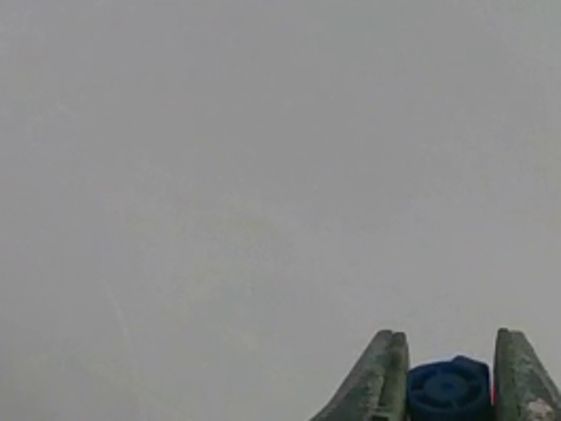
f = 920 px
Estimate the distance from the camera to the point at (301,343). Answer in centimetres. Roughly is fine. Answer: Approx. 81 centimeters.
please estimate depth for the point at (170,225)
Answer in centimetres. Roughly is fine. Answer: Approx. 83 centimeters.
Work out how far the point at (324,356) is from the camera's viewpoint. Answer in centimetres. Roughly is fine. Answer: Approx. 81 centimeters.
Guess how far the point at (411,104) is from the lens. Answer in centimetres. Roughly is fine. Answer: Approx. 80 centimeters.
From this vantage point, how far off is the point at (231,81)? Answer in centimetres. Roughly is fine. Answer: Approx. 82 centimeters.
Depth to the point at (49,282), please. Answer in centimetres. Roughly is fine. Answer: Approx. 84 centimeters.
I need to know if the point at (174,62) is closer than 60 centimeters to the camera. Answer: No.
